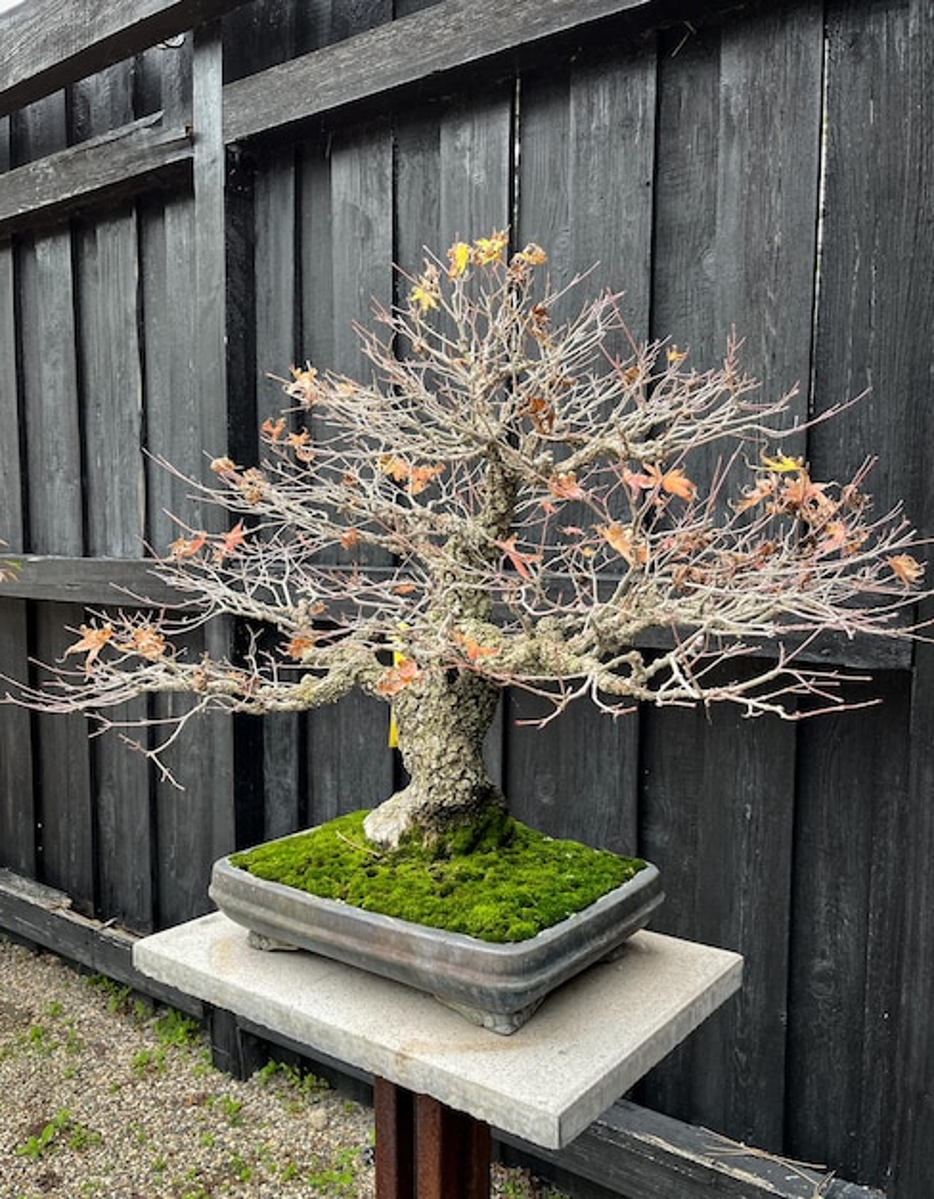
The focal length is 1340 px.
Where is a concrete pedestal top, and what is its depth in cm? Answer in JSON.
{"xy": [450, 1046], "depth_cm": 116.4}
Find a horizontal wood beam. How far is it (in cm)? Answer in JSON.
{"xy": [678, 1161], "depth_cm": 168.7}
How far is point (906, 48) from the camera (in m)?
1.484
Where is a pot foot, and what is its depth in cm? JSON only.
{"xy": [492, 1018], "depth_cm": 117.6}
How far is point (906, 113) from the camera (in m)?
1.479
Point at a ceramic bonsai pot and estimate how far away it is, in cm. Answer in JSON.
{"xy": [437, 950], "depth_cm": 118.0}
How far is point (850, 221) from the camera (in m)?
1.534
